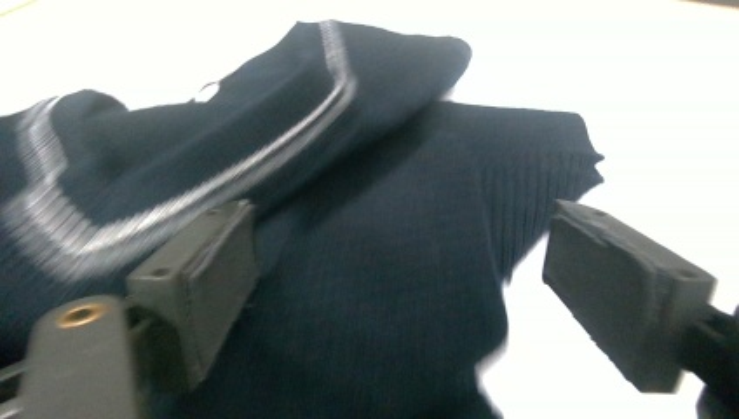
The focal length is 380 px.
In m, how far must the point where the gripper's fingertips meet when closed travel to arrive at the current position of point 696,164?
0.191

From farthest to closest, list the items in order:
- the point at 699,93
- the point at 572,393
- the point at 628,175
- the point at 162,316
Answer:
the point at 699,93
the point at 628,175
the point at 572,393
the point at 162,316

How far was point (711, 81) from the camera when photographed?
24.9 centimetres

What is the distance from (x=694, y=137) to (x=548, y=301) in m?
0.154

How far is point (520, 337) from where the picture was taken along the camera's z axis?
134mm

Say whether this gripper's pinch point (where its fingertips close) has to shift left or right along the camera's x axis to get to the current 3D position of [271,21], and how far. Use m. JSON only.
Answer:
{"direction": "left", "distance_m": 0.087}

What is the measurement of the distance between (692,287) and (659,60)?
0.905ft

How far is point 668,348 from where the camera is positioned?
0.222ft

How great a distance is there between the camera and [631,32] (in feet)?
0.948

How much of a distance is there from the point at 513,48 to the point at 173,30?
25.9cm

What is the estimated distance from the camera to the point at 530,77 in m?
0.252

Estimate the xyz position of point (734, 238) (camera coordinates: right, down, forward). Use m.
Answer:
(0.167, 0.013, 0.172)

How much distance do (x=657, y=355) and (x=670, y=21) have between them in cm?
34.3

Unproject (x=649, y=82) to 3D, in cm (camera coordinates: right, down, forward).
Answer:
(18.4, -8.3, 24.7)

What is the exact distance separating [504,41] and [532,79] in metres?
0.050

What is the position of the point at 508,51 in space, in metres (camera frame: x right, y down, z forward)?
(0.100, -0.114, 0.272)

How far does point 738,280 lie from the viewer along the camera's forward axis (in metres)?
0.159

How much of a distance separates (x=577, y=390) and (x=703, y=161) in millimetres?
156

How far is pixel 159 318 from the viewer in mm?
66

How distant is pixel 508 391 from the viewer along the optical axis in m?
0.115

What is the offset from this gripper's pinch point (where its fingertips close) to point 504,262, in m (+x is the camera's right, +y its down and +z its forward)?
(0.045, 0.014, 0.037)

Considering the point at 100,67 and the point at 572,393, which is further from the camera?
the point at 100,67

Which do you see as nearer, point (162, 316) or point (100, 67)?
point (162, 316)

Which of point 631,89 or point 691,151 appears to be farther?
point 631,89

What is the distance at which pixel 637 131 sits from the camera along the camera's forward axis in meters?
0.218

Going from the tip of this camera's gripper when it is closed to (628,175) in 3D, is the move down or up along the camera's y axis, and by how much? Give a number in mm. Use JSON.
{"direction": "up", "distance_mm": 24}

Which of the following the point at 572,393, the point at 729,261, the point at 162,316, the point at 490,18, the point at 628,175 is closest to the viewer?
the point at 162,316
